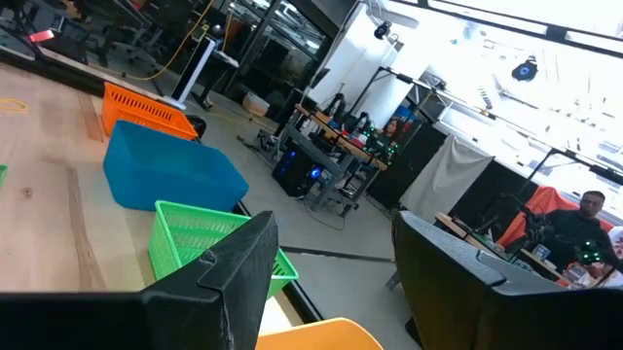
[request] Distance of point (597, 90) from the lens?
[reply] Around 348.1 centimeters.
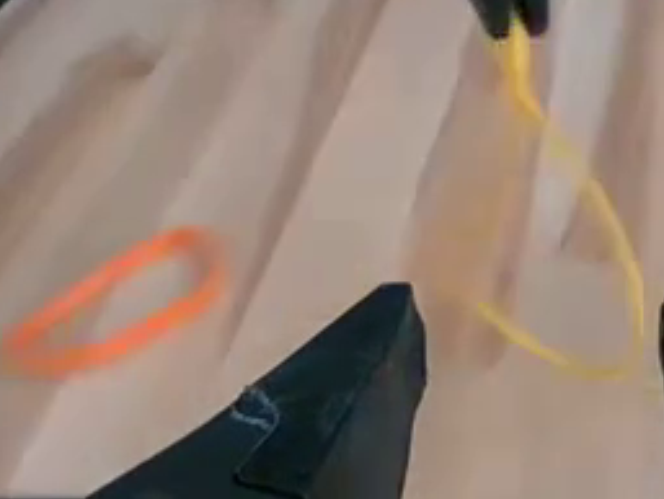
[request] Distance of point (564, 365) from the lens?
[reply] Around 26.1 centimeters.
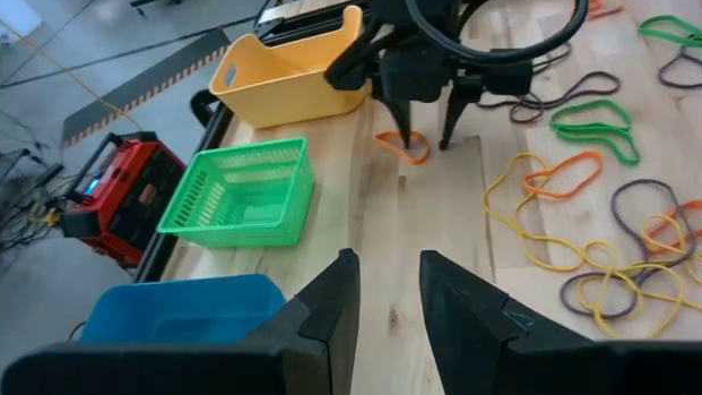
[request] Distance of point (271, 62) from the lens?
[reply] Around 56.8 centimeters.
